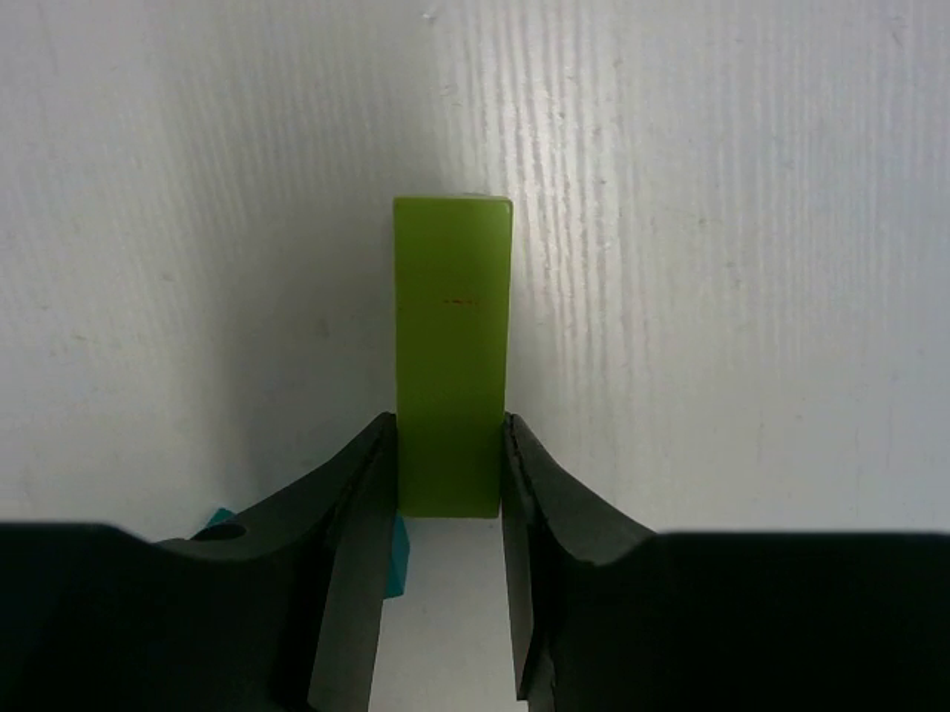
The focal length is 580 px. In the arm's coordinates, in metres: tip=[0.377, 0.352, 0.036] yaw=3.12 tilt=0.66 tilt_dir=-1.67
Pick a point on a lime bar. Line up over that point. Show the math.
Lime bar: at (453, 241)
Spot straight below the gripper: (450, 429)
Gap right in the image: about 0.000 m
Gap up in the image: about 0.048 m
Image right, in the arm's axes = (cos(yaw), sin(yaw)) = (cos(3.12), sin(3.12)) = (-1.000, 0.022)
Image up, in the arm's axes = (-sin(yaw), cos(yaw)) = (-0.022, -1.000)
Move = gap right * image right + gap up * image up = 0.000 * (-1.000, 0.022) + 0.048 * (-0.022, -1.000) = (-0.001, -0.048) m
New position = tip + move = (0.377, 0.352) + (-0.001, -0.048) = (0.376, 0.304) m
Length of the move = sqrt((-0.001)^2 + (-0.048)^2) = 0.048 m
Already lined up (within 0.02 m)? 0.048 >= 0.02, so no
